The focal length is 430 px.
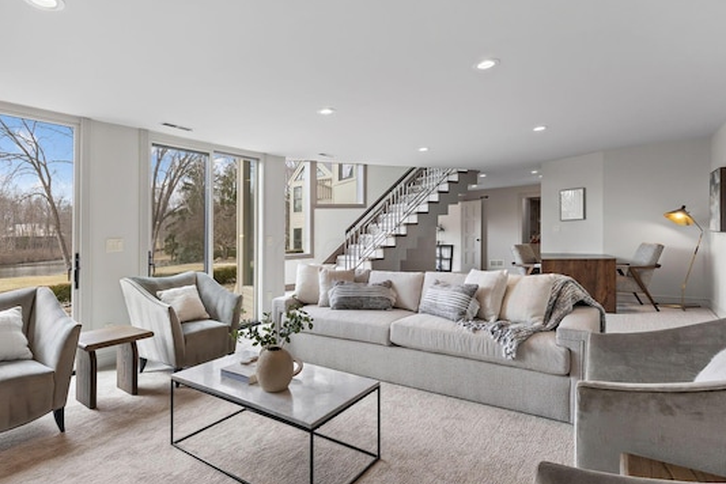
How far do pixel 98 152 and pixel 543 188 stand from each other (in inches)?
272

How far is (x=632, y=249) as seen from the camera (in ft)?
22.5

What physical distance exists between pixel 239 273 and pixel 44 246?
7.36 feet

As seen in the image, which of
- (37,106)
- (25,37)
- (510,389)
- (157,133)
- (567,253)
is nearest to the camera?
(25,37)

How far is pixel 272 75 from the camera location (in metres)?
3.12

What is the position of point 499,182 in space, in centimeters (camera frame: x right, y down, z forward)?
(326, -140, 1037)

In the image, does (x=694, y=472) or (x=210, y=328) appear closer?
(x=694, y=472)

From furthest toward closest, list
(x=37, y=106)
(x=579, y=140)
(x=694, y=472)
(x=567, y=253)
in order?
(x=567, y=253) → (x=579, y=140) → (x=37, y=106) → (x=694, y=472)

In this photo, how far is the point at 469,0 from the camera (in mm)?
2176

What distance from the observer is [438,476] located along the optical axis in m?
2.18

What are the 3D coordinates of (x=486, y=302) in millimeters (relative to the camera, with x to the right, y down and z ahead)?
(995, 492, 3497)

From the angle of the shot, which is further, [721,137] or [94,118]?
[721,137]

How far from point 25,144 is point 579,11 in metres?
4.43

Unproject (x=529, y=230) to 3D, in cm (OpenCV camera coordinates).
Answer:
(427, -29, 1114)

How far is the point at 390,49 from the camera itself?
2737 millimetres

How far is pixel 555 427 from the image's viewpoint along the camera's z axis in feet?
8.94

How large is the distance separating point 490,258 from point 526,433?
30.4 ft

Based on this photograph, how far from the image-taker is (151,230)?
4.65 m

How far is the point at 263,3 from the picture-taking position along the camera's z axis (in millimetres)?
2169

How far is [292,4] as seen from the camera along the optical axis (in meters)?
2.19

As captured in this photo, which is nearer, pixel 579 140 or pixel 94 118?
pixel 94 118

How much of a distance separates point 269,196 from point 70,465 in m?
4.19

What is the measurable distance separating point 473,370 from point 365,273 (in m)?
1.61
